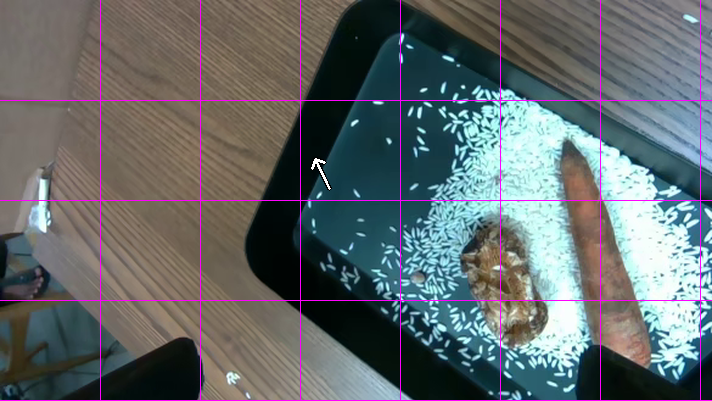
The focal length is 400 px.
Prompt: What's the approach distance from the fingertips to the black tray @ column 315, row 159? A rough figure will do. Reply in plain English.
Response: Still 180 mm.

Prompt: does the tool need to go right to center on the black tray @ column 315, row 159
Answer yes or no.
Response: no

